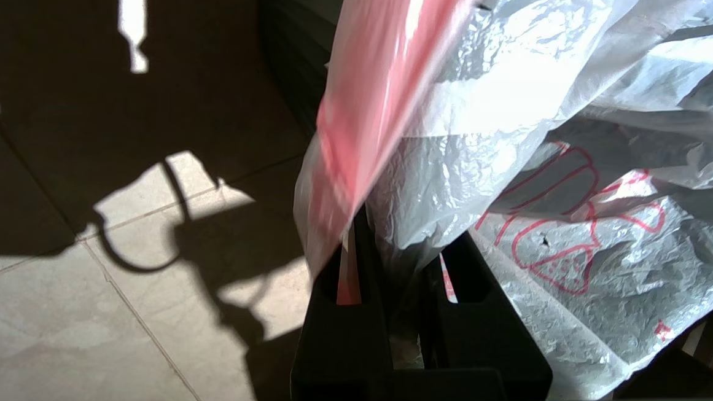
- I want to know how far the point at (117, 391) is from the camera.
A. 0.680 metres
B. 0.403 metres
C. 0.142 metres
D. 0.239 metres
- B
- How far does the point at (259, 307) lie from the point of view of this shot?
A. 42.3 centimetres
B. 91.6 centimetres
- A
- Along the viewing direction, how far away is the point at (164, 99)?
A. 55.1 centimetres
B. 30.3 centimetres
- B
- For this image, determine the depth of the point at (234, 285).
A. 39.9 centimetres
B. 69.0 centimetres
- A
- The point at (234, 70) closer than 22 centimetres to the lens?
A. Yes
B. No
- B
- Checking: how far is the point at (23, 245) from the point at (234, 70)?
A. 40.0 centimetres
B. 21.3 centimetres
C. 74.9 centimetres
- B
